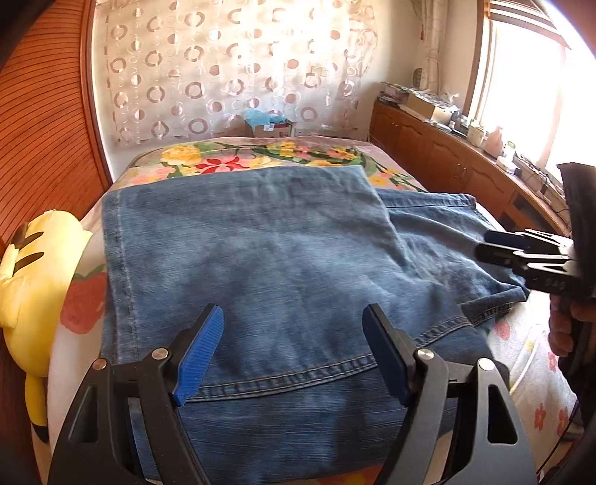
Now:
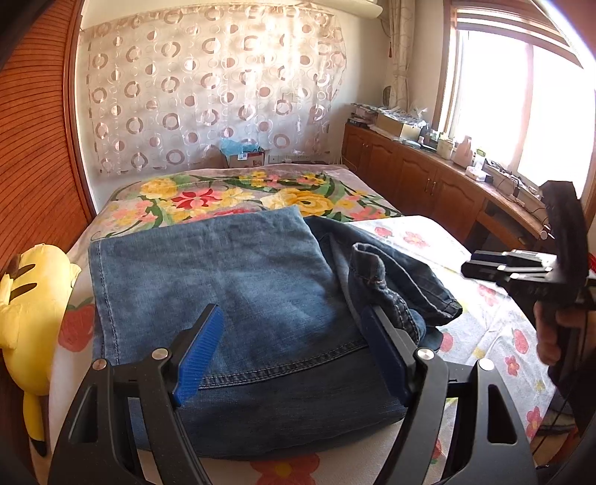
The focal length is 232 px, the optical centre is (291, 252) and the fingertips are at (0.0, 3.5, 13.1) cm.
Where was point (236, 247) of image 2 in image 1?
[298, 205]
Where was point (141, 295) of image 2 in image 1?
[171, 260]
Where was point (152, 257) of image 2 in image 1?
[189, 210]
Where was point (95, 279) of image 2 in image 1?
[108, 238]
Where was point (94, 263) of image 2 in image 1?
[109, 217]
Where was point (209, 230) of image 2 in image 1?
[265, 181]
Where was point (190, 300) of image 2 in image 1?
[239, 267]
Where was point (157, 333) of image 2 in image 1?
[192, 311]
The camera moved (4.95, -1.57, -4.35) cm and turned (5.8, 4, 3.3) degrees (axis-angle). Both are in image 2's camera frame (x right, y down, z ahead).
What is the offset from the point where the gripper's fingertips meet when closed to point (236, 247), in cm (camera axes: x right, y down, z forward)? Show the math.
Same point in image 1: (298, 205)
Lens distortion: small
Corrected for the turn = (298, 205) rotated by (-5.8, -4, -3.3) degrees = (280, 229)
Disparity in x = 280 - 236 = 44 px
Pixels from centre = 280 - 291 = -11 px
Depth = (focal length × move right - pixels from centre × move ahead) / disparity = (232 × 4.95 - (-11) × (-4.35)) / 44 = (1148.4 - 47.85) / 44 = 1100.55 / 44 = 25.0 cm
Right of the camera = (x - centre x) × depth / focal length = (236 - 291) × 25.0 / 232 = -5.9 cm
Down from the camera = (y - centre y) × depth / focal length = (247 - 252) × 25.0 / 232 = -0.5 cm
Offset = (right, down, depth) - fingertips = (-5.9, -0.5, 25.0) - (0.0, 3.5, 13.1) = (-5.9, -4.0, 11.9) cm
Between the fingers? no
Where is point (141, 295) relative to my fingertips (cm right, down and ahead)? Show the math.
Same point in image 1: (171, 260)
Lens distortion: too large to triangulate
Estimated depth ≈ 18.6 cm
Right of the camera ≈ -14.5 cm
Down from the camera ≈ 4.1 cm
Offset = (right, down, depth) - fingertips = (-14.5, 4.1, 18.6) - (0.0, 3.5, 13.1) = (-14.5, 0.6, 5.5) cm
Between the fingers? no
